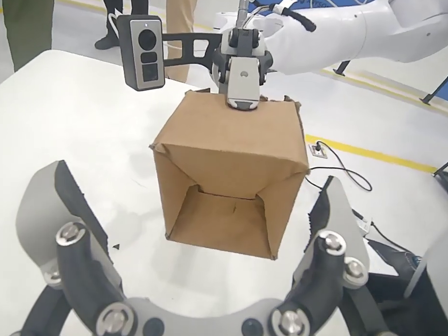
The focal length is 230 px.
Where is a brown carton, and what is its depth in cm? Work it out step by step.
Location: (231, 170)
Edges: (154, 157), (301, 182)
Size in pixels = sqrt((301 - 154)**2 + (182 - 157)**2) = 149 px
Physical size ~ 7.5 cm
Depth = focal length * physical size / size in pixels = 230 * 7.5 / 149 = 11.6 cm
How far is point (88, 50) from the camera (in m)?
1.836
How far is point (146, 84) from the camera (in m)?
0.232
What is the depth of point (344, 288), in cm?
7.7
